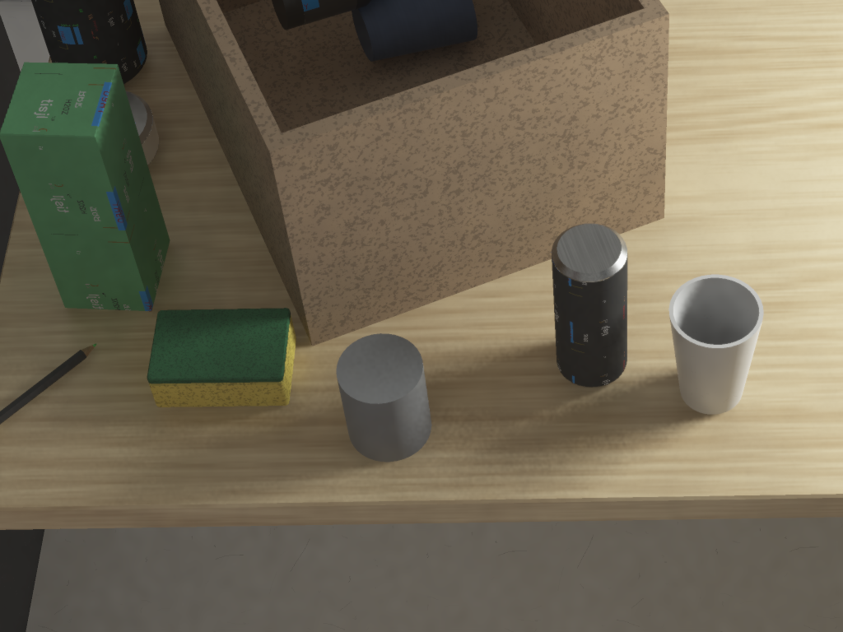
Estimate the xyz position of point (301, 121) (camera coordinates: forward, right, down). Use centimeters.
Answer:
(158.5, -10.2, -16.5)

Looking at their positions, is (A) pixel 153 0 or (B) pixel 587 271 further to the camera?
(A) pixel 153 0

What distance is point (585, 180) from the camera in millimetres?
1417

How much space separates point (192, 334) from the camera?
4.622 feet

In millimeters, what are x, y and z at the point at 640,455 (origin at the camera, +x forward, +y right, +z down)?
(1352, 158, 101)

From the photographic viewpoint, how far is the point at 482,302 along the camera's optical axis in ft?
4.76

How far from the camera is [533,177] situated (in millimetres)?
1390

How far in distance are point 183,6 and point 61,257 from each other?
0.729 feet

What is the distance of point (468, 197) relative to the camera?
1.38m

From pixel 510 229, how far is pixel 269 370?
0.21 metres

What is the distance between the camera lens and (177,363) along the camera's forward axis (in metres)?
1.39

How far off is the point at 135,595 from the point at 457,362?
1088mm

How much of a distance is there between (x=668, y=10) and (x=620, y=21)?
1.094ft

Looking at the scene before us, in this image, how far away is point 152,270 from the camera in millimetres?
1472

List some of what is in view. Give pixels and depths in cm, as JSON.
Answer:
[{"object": "box", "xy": [86, 184], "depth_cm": 135.9}, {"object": "cup", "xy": [714, 322], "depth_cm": 136.0}]

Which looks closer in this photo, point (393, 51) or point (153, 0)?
point (393, 51)

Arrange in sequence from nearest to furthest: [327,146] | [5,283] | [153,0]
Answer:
[327,146]
[5,283]
[153,0]

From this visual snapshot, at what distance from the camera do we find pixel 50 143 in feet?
4.36
